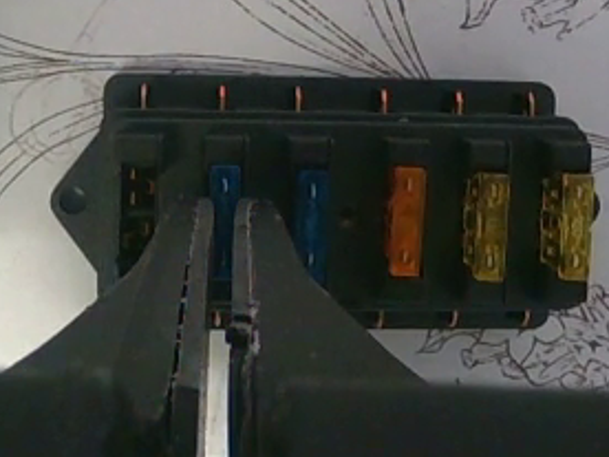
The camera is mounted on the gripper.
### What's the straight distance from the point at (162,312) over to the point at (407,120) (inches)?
Approximately 3.5 inches.

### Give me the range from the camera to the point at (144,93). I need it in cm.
Approximately 17.3 centimetres.

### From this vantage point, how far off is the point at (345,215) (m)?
Approximately 0.163 metres.

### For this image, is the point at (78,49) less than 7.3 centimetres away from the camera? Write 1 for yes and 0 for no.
0

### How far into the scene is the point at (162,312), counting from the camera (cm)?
Approximately 9.4 centimetres.

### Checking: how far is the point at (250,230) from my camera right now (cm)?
Approximately 12.6 centimetres.

